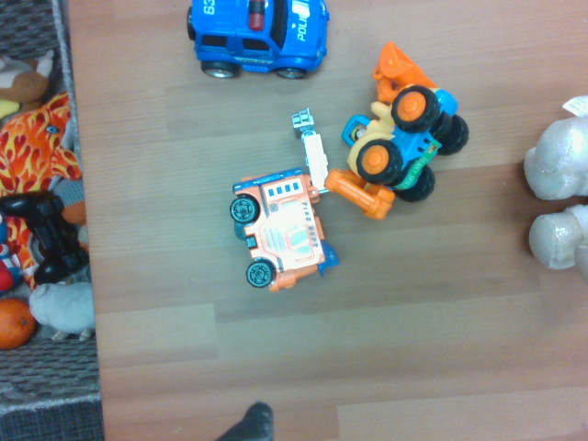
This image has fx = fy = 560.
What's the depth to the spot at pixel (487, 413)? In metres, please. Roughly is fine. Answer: 0.42 m or so.
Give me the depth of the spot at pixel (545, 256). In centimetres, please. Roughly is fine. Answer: About 39 cm from the camera.
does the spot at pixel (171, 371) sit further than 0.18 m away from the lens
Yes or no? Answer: Yes.
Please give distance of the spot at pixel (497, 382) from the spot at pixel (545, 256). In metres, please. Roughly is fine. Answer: approx 0.10 m
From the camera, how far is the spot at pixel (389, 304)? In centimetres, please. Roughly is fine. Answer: Close to 43 cm.
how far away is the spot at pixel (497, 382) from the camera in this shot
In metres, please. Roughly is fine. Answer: The depth is 0.42 m.
